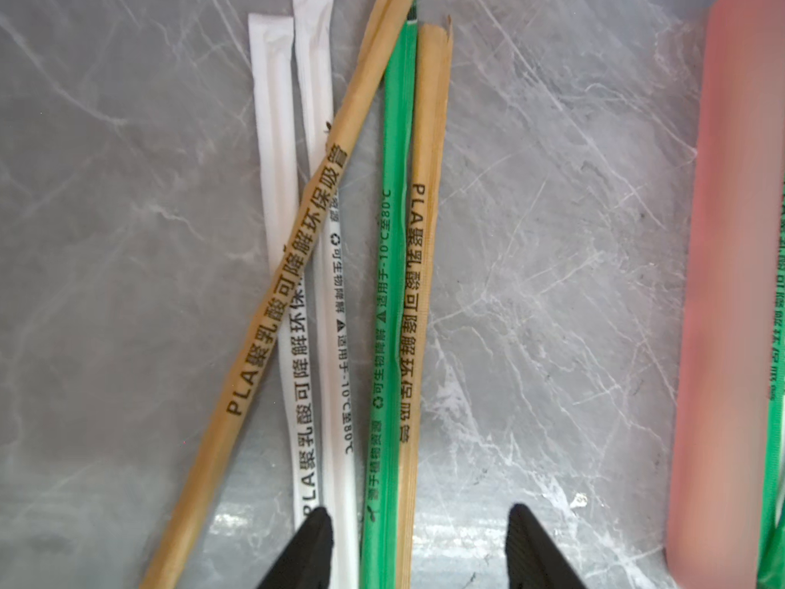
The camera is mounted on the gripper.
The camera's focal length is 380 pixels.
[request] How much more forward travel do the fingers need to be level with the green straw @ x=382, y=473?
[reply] It's 1.4 inches.
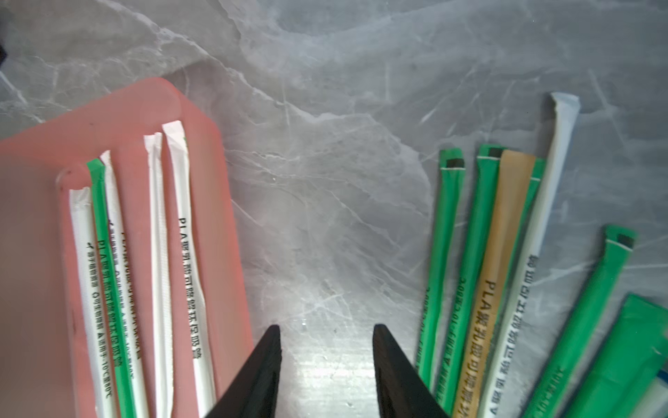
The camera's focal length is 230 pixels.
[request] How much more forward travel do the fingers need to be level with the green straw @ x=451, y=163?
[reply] It's 2.7 inches.
